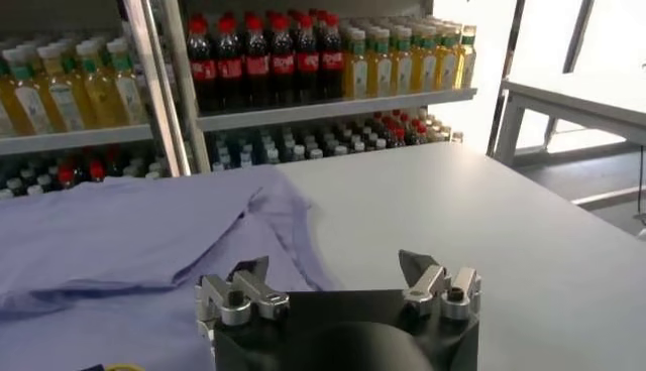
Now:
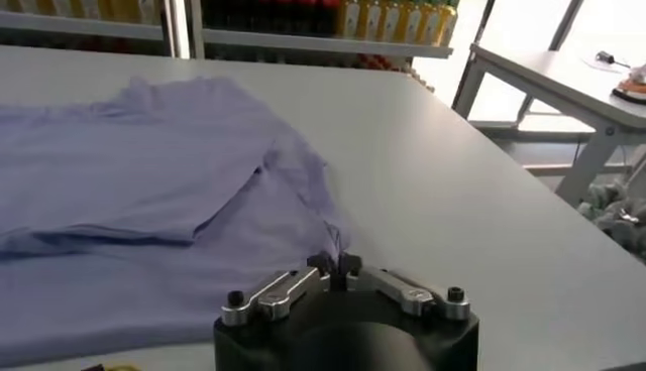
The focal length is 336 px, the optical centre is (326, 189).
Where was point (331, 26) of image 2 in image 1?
[339, 89]
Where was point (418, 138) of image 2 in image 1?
[550, 267]
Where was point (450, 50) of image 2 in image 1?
[474, 90]
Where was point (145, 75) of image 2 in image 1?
[113, 223]
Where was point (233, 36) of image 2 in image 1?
[232, 120]
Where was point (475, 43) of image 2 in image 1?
[505, 79]
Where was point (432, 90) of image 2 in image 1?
[460, 136]
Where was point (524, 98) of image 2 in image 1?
[547, 120]
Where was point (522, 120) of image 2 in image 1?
[549, 142]
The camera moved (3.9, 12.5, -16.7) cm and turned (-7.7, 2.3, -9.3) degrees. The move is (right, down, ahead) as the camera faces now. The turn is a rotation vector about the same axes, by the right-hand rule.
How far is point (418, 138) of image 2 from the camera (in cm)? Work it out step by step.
Same point in image 1: (550, 267)
Lens distortion: small
With the camera's turn undone = (550, 267) rotated by (7.7, -2.3, 9.3) degrees = (514, 251)
Shift in y = 251 − 138 = 113 px
Pixels from centre = 251 − 189 = 62 px
Depth = (focal length × move down − pixels from centre × move ahead) / shift = (336 × 12.5 − 62 × (-16.7)) / 113 = (4200 − (-1035.4)) / 113 = 5235.4 / 113 = 46.3 cm
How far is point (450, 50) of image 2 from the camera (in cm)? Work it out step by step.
Same point in image 1: (474, 90)
Lens distortion: small
With the camera's turn undone = (474, 90) rotated by (7.7, -2.3, 9.3) degrees = (482, 67)
Shift in x = 482 − 450 = 32 px
Pixels from centre = 482 − 326 = 156 px
Depth = (focal length × move right − pixels from centre × move ahead) / shift = (336 × 3.9 − 156 × (-16.7)) / 32 = (1310.4 − (-2605.2)) / 32 = 3915.6 / 32 = 122.4 cm
